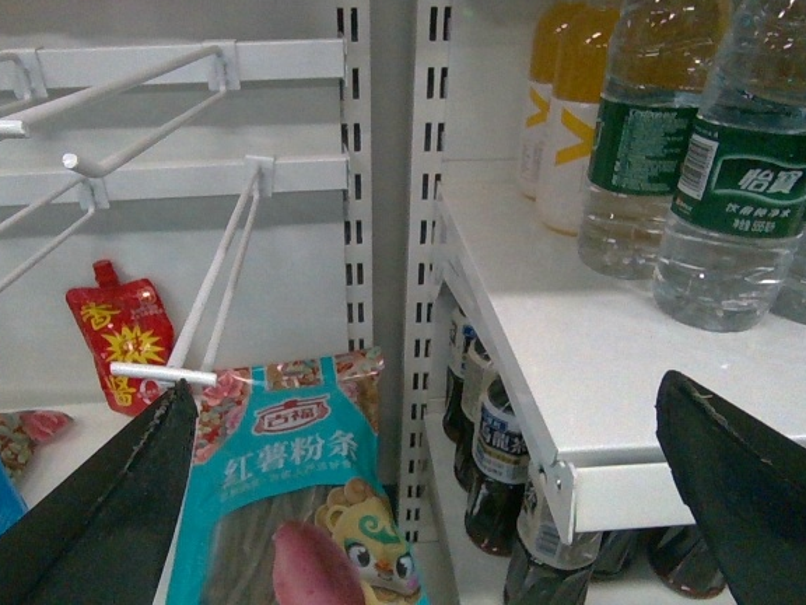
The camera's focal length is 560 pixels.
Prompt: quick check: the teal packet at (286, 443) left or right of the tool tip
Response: left

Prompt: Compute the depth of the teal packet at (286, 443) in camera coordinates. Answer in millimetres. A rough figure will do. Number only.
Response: 516

